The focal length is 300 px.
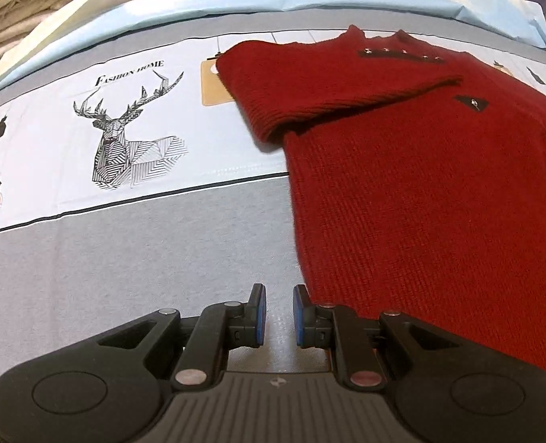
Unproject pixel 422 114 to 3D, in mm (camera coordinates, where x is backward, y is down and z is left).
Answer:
(-339, -140, -196)

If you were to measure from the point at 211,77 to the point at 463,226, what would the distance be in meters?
0.385

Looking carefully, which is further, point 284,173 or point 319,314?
point 284,173

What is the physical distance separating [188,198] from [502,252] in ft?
1.141

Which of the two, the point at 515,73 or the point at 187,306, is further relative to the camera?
the point at 515,73

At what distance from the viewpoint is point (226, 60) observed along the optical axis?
0.364 m

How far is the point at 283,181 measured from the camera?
31.4 cm

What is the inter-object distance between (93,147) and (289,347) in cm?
34.1

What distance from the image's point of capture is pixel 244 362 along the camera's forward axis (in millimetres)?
231

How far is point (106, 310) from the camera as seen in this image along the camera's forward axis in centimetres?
24.9

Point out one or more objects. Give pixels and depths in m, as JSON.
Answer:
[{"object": "grey printed bed cover", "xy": [129, 252], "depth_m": 0.276}, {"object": "dark red knitted sweater", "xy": [429, 200], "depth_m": 0.288}]

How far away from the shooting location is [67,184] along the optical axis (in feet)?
1.024

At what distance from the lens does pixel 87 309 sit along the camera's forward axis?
9.73 inches

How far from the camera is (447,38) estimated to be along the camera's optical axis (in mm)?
499

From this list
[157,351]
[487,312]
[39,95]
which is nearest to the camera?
[157,351]

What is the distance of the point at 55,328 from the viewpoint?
9.26 inches

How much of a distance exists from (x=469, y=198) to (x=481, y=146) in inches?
3.84

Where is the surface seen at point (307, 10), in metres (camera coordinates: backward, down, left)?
(-0.514, -0.445, -0.070)
